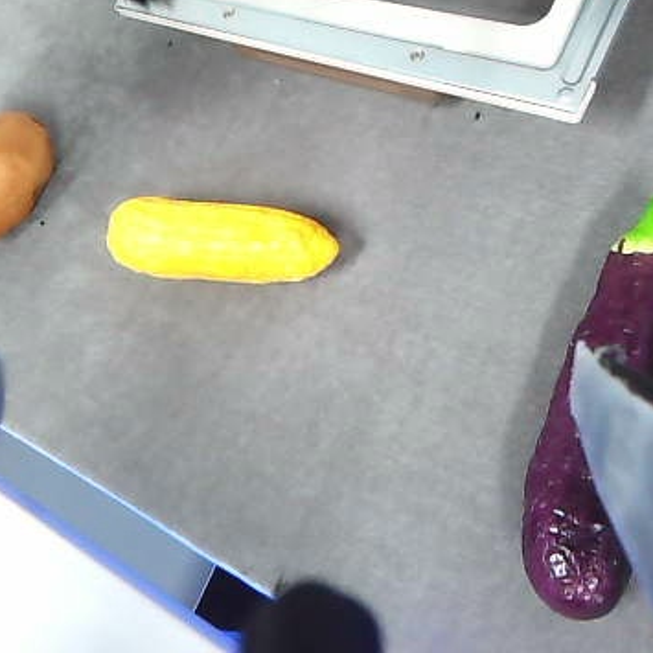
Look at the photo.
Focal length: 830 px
### If this photo were flipped top-to-bottom, on which side would the yellow corn cob located at (221, 240) appear, right or left?
left

### Would a person facing the camera see the yellow corn cob located at (221, 240) to the right of the dark purple eggplant located at (560, 455)?
yes

